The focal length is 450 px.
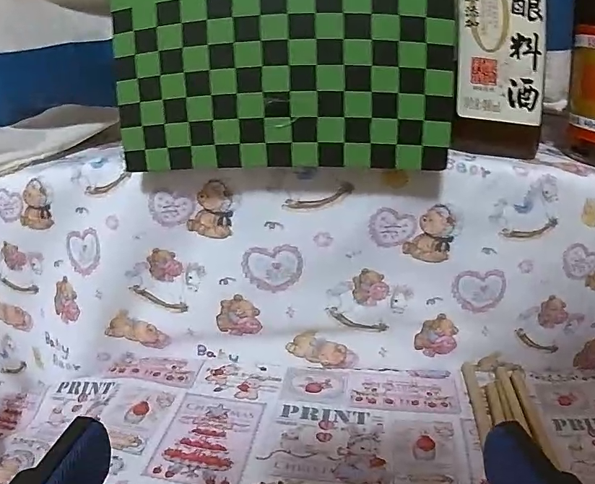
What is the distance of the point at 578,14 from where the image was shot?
23.9 cm

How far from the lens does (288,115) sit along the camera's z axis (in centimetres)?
21.5

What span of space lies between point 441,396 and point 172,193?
21.1cm

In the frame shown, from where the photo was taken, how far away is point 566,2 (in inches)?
9.48

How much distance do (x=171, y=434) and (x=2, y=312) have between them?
0.645ft

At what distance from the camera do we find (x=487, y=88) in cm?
24.7

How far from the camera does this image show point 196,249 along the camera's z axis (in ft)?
0.888

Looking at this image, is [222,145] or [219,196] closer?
[222,145]

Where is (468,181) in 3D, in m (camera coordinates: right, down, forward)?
(0.098, -0.036, 0.241)

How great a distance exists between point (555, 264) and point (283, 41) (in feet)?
0.695

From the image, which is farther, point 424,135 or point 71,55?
point 71,55

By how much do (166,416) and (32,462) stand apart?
0.309 feet

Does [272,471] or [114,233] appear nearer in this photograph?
[272,471]

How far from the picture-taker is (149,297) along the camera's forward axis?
0.936 ft

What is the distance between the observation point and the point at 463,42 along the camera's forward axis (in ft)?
0.785

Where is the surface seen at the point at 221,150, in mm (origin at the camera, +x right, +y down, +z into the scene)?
(-39, -48, 225)

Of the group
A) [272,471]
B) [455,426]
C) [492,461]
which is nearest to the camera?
[492,461]

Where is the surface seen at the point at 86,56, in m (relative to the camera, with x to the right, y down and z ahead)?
(-0.149, -0.137, 0.273)

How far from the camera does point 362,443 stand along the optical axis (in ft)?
0.749

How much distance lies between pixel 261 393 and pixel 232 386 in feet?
0.067

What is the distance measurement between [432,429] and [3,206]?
32.5 cm

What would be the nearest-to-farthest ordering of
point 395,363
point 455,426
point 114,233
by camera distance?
point 455,426 → point 114,233 → point 395,363

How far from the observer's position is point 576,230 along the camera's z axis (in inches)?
9.53
